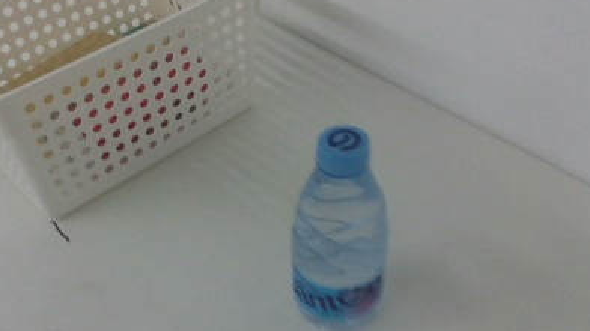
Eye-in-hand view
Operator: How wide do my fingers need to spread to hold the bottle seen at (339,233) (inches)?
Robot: 2.4in
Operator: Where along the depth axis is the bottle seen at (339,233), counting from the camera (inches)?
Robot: 16.7in
